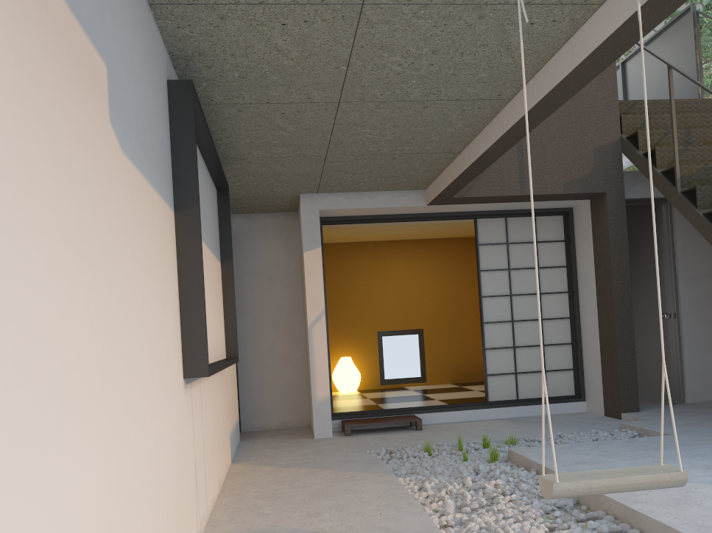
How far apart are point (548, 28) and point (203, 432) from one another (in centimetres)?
251

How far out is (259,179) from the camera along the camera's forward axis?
5.28 meters

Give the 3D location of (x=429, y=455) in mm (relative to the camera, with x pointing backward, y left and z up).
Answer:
(-4652, -538, -1382)

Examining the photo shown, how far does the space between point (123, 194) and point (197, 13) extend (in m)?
1.08

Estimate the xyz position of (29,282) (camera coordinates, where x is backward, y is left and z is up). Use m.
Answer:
(-1.12, 0.56, -0.03)

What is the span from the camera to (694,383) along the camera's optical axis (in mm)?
6110

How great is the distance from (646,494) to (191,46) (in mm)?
2906

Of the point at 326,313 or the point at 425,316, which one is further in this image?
the point at 425,316

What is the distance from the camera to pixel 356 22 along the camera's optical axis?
278 cm

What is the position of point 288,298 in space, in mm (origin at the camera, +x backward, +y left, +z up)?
(-6577, 686, -330)

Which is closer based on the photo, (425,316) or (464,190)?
(464,190)

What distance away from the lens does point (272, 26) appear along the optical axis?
9.10 feet

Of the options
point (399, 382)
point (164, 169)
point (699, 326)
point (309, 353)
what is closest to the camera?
point (164, 169)

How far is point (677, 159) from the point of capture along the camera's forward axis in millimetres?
5158

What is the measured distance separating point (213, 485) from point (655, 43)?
22.1 feet

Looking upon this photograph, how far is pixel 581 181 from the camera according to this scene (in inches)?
231

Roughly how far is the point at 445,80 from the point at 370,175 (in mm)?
1941

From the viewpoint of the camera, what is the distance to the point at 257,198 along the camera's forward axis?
19.5 feet

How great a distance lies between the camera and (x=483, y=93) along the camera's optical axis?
368 centimetres

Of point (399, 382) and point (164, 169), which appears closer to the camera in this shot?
point (164, 169)

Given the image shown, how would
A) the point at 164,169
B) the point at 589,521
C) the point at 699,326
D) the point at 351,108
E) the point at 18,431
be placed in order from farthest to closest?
the point at 699,326, the point at 351,108, the point at 589,521, the point at 164,169, the point at 18,431

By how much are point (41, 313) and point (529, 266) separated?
585 cm

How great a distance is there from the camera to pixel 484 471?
3.97 metres
